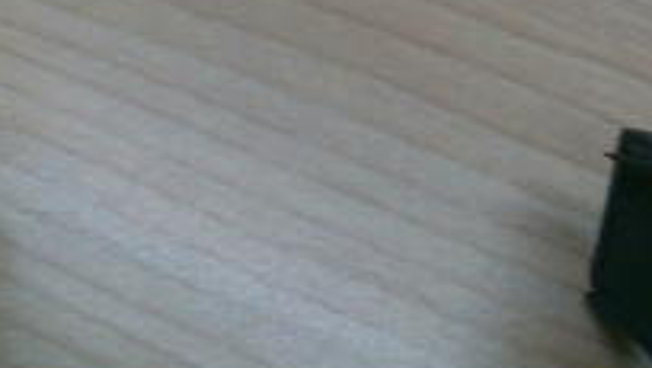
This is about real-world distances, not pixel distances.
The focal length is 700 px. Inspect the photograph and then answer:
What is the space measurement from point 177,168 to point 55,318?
1.06 inches

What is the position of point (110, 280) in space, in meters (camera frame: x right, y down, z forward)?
(-0.030, 0.013, 0.094)

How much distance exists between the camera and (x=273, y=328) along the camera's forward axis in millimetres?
95

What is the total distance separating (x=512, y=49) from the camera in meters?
0.116

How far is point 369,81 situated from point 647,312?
49mm

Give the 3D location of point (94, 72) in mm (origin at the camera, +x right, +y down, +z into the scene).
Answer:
(-36, -17, 104)

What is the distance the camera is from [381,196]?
104mm

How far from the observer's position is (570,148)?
0.366 ft

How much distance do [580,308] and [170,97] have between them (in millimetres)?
65

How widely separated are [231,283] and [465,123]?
4.3cm

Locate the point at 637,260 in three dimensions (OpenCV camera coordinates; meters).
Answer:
(0.033, 0.008, 0.083)

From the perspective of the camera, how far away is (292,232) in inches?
3.95

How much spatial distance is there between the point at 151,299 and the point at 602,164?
69 millimetres

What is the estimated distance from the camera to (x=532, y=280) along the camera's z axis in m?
0.103

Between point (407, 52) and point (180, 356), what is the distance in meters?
0.058

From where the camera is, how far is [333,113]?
0.353 ft

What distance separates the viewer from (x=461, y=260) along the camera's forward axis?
0.337 feet

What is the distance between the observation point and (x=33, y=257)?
9.3cm
